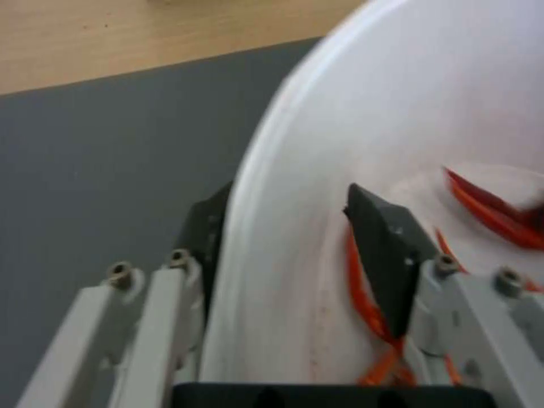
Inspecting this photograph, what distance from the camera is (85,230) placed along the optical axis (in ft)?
0.640

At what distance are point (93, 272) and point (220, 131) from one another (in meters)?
0.129

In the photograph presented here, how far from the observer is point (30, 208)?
0.204m

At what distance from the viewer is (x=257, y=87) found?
281 mm

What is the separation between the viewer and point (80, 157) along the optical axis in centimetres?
23.1

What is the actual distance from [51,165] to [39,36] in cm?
19.5

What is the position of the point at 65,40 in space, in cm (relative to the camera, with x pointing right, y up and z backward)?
(-25.0, 14.9, -32.8)

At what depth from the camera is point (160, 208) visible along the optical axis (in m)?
0.206

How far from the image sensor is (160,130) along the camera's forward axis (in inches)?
9.76

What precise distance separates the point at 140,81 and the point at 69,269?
16.7 centimetres

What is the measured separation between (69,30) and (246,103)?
0.255 meters

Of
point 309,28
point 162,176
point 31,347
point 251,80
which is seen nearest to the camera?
point 31,347

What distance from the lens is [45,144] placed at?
0.237m

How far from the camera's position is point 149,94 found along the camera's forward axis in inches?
10.79

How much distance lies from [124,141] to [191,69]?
9.7 centimetres

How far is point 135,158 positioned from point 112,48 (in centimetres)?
15.6

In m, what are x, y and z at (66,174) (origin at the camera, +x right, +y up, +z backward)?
(-0.168, 0.018, -0.221)

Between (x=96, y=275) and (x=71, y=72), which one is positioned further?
(x=71, y=72)

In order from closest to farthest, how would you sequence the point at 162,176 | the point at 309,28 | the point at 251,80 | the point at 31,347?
the point at 31,347, the point at 162,176, the point at 251,80, the point at 309,28

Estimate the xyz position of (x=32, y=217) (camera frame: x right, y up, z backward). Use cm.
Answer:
(-17.7, -0.7, -20.0)

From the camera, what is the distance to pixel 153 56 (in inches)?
12.18

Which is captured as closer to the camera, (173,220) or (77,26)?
(173,220)

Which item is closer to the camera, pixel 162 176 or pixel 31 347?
pixel 31 347
